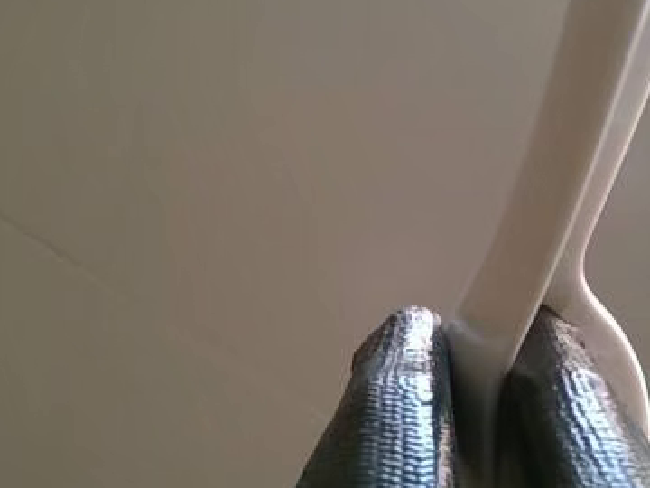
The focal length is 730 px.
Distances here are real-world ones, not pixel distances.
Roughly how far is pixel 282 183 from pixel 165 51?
0.284ft

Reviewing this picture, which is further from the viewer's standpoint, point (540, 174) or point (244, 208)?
point (244, 208)

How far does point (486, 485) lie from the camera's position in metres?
0.079

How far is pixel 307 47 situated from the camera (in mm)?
333

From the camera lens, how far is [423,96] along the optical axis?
314 millimetres

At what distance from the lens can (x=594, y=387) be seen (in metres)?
0.067

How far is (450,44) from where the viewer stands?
1.006 feet

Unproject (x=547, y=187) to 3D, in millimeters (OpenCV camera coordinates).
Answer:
(23, -6, 73)

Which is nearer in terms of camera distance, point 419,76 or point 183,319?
point 419,76

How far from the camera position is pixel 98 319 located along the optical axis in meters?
0.412

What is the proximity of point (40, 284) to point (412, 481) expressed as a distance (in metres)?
0.403

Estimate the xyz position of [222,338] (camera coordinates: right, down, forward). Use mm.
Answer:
(-51, 49, 378)

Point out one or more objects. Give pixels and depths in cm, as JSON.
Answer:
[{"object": "white spoon", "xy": [596, 94], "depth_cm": 6.9}]

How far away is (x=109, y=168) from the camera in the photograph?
1.287ft

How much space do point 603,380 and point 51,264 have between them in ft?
1.294

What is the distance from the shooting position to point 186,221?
376 millimetres

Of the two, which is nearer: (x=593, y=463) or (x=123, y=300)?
(x=593, y=463)

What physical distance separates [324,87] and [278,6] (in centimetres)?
4.2
